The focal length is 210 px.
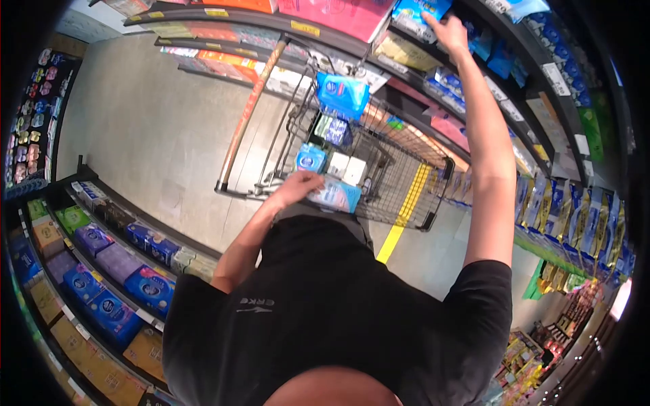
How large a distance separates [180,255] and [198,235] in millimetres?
277

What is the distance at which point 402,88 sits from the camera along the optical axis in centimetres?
80.1

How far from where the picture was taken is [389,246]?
4.990ft

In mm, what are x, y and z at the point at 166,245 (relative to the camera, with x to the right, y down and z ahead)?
(-1126, 306, 1151)

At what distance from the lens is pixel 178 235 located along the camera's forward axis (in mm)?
1356

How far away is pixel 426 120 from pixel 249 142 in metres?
1.069

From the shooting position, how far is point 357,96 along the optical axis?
53.6 centimetres

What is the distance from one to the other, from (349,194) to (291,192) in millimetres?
246

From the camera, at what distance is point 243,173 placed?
1304 millimetres

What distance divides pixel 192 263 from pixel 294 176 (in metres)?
1.174

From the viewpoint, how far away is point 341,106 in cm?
57.6

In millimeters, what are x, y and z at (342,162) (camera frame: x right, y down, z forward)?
(58, -127, 656)

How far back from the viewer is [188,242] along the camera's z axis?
53.40 inches

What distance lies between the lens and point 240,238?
1.318 feet

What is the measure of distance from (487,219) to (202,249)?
1636mm

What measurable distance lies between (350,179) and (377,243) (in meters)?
0.967

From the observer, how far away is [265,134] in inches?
49.67

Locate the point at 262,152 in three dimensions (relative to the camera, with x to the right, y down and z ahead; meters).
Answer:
(-0.404, -0.329, 1.312)
